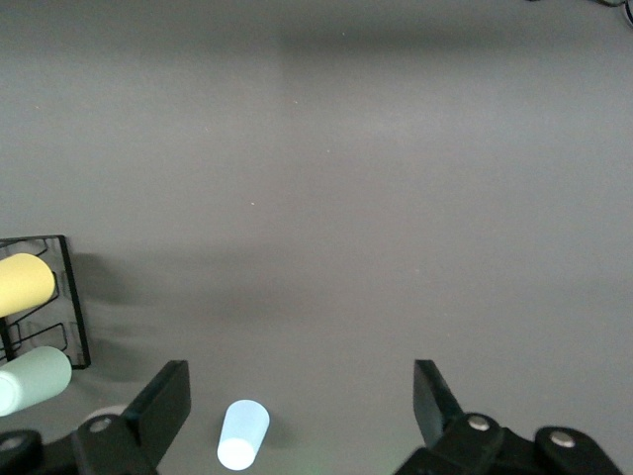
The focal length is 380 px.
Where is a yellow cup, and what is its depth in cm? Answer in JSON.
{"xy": [27, 281], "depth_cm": 50.4}
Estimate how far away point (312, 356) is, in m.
0.631
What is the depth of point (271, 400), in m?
0.652
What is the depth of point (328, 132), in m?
0.547
